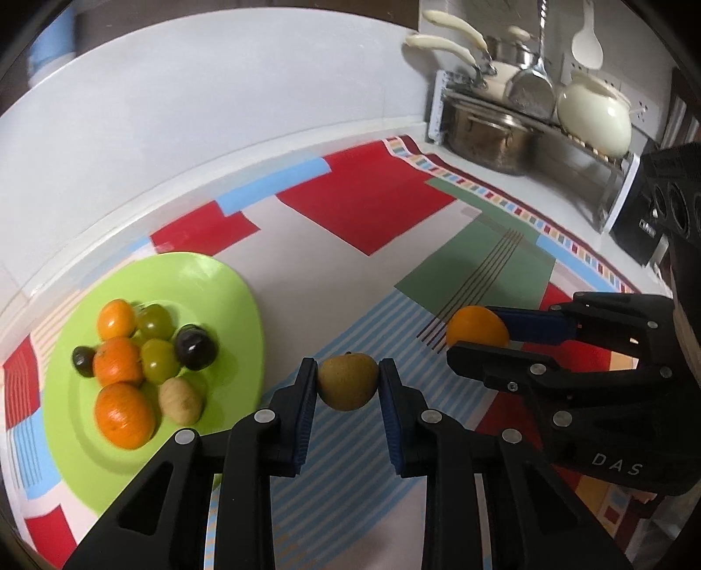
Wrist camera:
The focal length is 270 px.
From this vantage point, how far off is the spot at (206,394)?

approx. 0.135 meters

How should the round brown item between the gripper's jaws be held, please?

Please grip it gently around its sides, so that it is neither crushed nor dropped.

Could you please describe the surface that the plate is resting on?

A colourful patterned table covering.

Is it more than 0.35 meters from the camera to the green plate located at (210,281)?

no

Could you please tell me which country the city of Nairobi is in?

Nairobi is in Kenya.

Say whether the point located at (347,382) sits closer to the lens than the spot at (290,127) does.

yes

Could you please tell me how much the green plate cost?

Sorry, the photo can't show that.

